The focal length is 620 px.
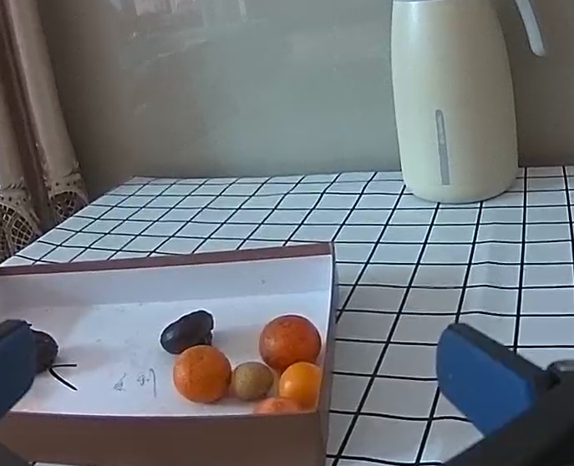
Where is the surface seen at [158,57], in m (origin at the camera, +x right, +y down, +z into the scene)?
(-0.178, -0.244, 0.830)

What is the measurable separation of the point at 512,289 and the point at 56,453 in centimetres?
35.5

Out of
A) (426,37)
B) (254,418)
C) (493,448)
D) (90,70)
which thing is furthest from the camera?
(90,70)

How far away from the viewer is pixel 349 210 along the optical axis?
667 mm

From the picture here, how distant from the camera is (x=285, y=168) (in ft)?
2.715

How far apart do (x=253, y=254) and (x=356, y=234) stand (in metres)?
0.143

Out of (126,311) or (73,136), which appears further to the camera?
(73,136)

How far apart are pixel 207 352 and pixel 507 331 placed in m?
0.211

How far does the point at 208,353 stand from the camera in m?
0.402

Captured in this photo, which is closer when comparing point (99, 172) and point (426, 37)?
point (426, 37)

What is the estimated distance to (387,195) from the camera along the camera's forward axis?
687 mm

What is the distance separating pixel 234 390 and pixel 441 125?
1.137 feet

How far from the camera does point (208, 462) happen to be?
0.343m

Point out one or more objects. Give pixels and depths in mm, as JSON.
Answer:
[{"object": "oranges", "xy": [204, 374], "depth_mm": 393}]

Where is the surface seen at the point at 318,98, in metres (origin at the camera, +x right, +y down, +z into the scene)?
(0.041, -0.168, 0.771)

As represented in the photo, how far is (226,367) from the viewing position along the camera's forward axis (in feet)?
1.314

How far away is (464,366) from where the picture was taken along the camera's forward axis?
0.121 meters

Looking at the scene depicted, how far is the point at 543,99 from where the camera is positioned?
0.667m
